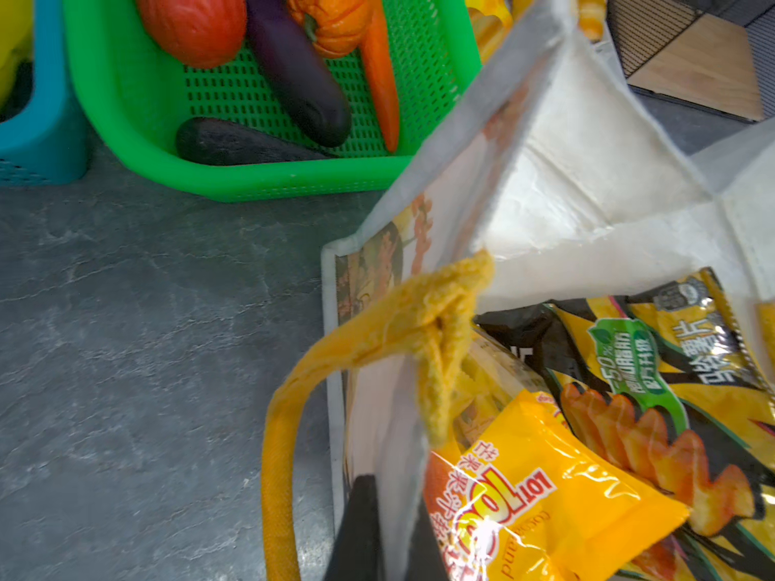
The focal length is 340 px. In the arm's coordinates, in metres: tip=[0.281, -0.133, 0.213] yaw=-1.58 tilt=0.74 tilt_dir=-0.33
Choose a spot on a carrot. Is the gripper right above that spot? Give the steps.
Carrot: at (376, 58)
Spot straight below the gripper: (305, 423)
Error right in the picture ≈ 0.046 m
Error up in the picture ≈ 0.302 m
Picture right, in the arm's axes = (cos(yaw), sin(yaw)) = (cos(-1.58), sin(-1.58)) = (-0.009, -1.000)
Picture up, in the arm's axes = (-sin(yaw), cos(yaw)) = (1.000, -0.009)
Move = error right × picture right + error up × picture up = 0.046 × (-0.009, -1.000) + 0.302 × (1.000, -0.009) = (0.302, -0.049) m
Target = tip + move = (0.281, -0.133) + (0.302, -0.049) = (0.583, -0.182) m
Distance to move = √(0.302² + (-0.049)²) = 0.306 m
Lined up (within 0.02 m)? 0.306 ≥ 0.02, so no
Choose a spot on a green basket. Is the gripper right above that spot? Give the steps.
Green basket: at (139, 94)
Spot straight below the gripper: (305, 423)
Error right in the picture ≈ -0.121 m
Error up in the picture ≈ 0.198 m
Picture right, in the arm's axes = (cos(yaw), sin(yaw)) = (cos(-1.58), sin(-1.58)) = (-0.009, -1.000)
Picture up, in the arm's axes = (-sin(yaw), cos(yaw)) = (1.000, -0.009)
Move = error right × picture right + error up × picture up = -0.121 × (-0.009, -1.000) + 0.198 × (1.000, -0.009) = (0.199, 0.119) m
Target = tip + move = (0.281, -0.133) + (0.199, 0.119) = (0.480, -0.014) m
Distance to move = √(0.199² + 0.119²) = 0.232 m
Lined up (within 0.02 m)? 0.232 ≥ 0.02, so no
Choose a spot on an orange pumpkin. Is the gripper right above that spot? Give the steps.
Orange pumpkin: at (336, 22)
Spot straight below the gripper: (305, 423)
Error right in the picture ≈ 0.004 m
Error up in the picture ≈ 0.299 m
Picture right, in the arm's axes = (cos(yaw), sin(yaw)) = (cos(-1.58), sin(-1.58)) = (-0.009, -1.000)
Picture up, in the arm's axes = (-sin(yaw), cos(yaw)) = (1.000, -0.009)
Move = error right × picture right + error up × picture up = 0.004 × (-0.009, -1.000) + 0.299 × (1.000, -0.009) = (0.299, -0.007) m
Target = tip + move = (0.281, -0.133) + (0.299, -0.007) = (0.580, -0.140) m
Distance to move = √(0.299² + (-0.007)²) = 0.299 m
Lined up (within 0.02 m)? 0.299 ≥ 0.02, so no
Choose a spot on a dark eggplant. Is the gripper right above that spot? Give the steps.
Dark eggplant: at (308, 92)
Spot straight below the gripper: (305, 423)
Error right in the picture ≈ -0.014 m
Error up in the picture ≈ 0.236 m
Picture right, in the arm's axes = (cos(yaw), sin(yaw)) = (cos(-1.58), sin(-1.58)) = (-0.009, -1.000)
Picture up, in the arm's axes = (-sin(yaw), cos(yaw)) = (1.000, -0.009)
Move = error right × picture right + error up × picture up = -0.014 × (-0.009, -1.000) + 0.236 × (1.000, -0.009) = (0.236, 0.012) m
Target = tip + move = (0.281, -0.133) + (0.236, 0.012) = (0.517, -0.121) m
Distance to move = √(0.236² + 0.012²) = 0.236 m
Lined up (within 0.02 m)? 0.236 ≥ 0.02, so no
